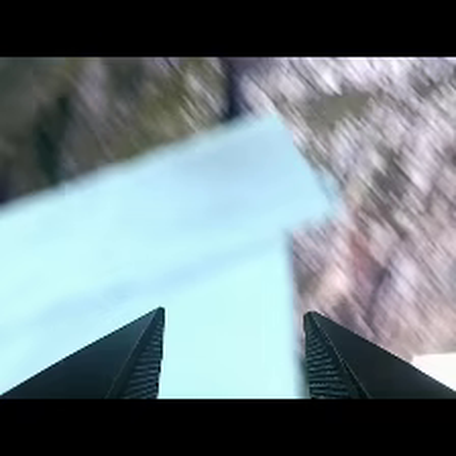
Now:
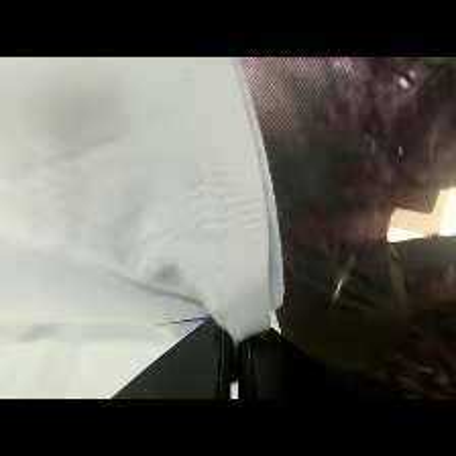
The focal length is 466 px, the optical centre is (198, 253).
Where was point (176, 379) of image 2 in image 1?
on the gripper
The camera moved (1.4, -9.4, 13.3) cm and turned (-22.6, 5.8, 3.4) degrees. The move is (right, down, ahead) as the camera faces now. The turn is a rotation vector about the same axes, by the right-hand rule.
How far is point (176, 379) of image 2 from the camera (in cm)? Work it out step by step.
In image 1: it moves with the camera, so can't triangulate
Depth ≈ 10.8 cm
